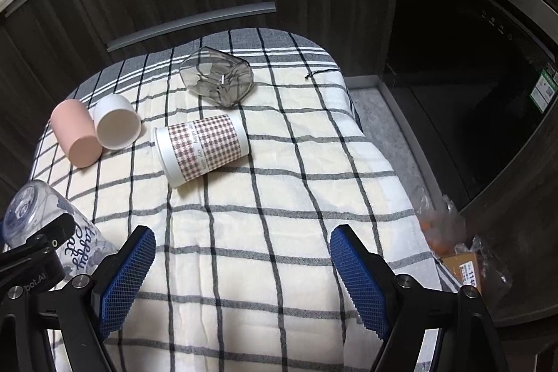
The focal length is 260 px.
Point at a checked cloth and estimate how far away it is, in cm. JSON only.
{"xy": [242, 320], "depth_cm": 20.0}
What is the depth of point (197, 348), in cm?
18.8
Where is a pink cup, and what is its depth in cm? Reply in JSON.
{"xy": [73, 126], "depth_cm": 31.6}
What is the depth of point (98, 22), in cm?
66.2
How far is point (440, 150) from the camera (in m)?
0.577
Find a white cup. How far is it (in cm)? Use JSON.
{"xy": [117, 122], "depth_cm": 32.3}
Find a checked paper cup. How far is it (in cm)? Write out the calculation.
Position in the image: (191, 148)
Opposite edges: (160, 160), (243, 128)
Span in pixels = sqrt((243 - 160)^2 + (160 - 128)^2) = 89 px
Real span ≈ 9.2 cm
Depth = focal length * real span / span in pixels = 260 * 9.2 / 89 = 26.9 cm
